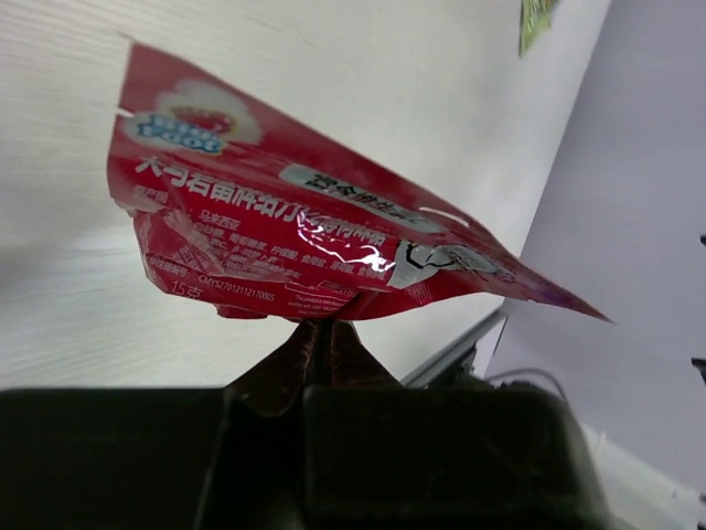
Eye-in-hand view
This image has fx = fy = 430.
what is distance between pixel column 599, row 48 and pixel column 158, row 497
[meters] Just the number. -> 0.912
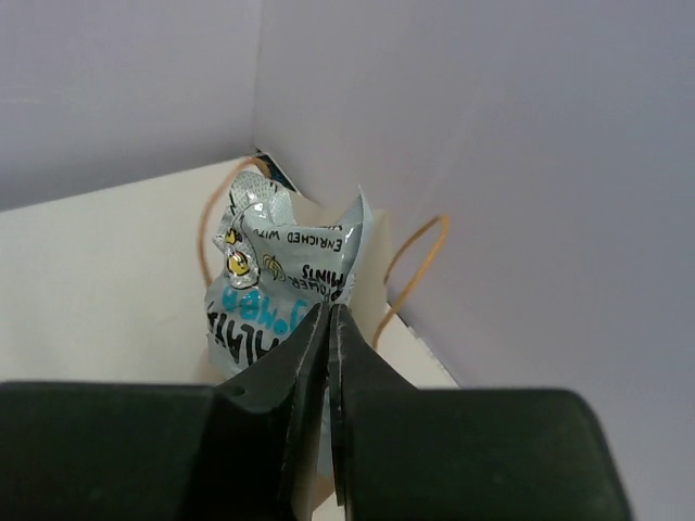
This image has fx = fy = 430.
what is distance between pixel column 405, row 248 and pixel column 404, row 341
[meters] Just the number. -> 0.135
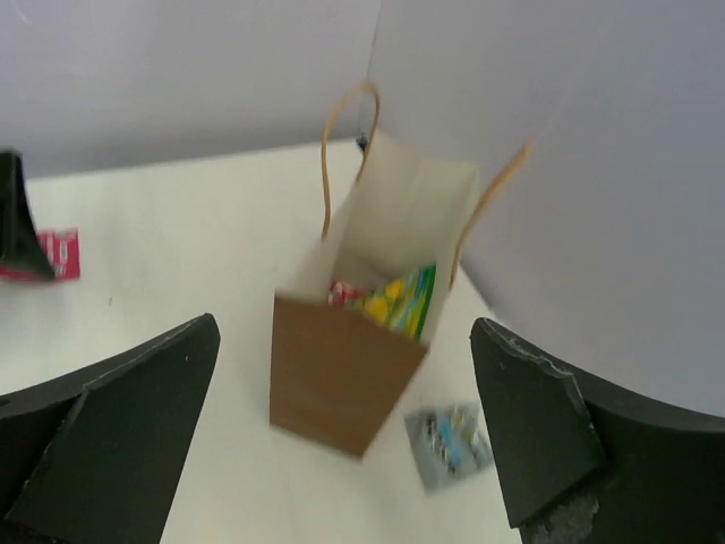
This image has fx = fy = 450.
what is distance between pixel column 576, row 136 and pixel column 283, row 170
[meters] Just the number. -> 0.471
